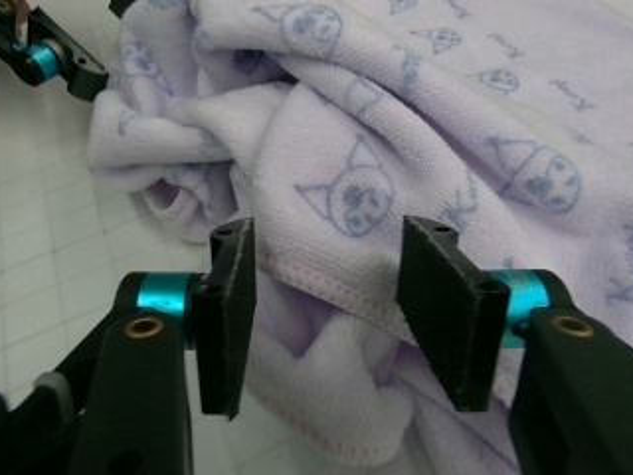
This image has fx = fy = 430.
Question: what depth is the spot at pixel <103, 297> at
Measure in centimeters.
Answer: 16.7

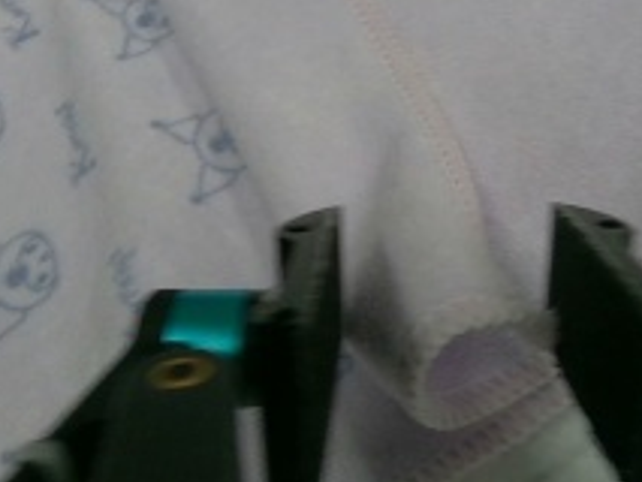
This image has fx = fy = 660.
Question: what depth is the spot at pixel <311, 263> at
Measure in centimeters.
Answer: 8.5

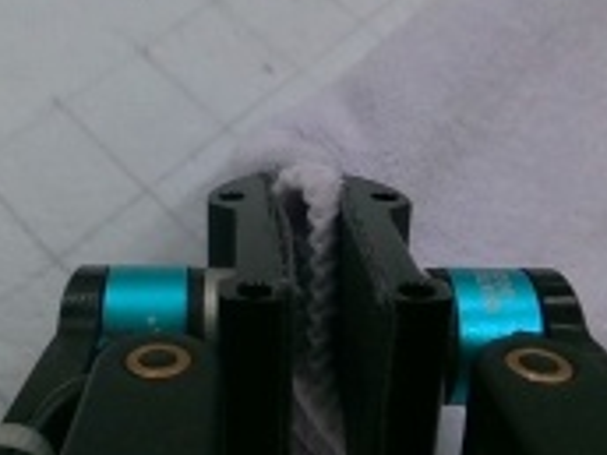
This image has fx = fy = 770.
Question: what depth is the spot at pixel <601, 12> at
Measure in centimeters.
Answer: 17.1

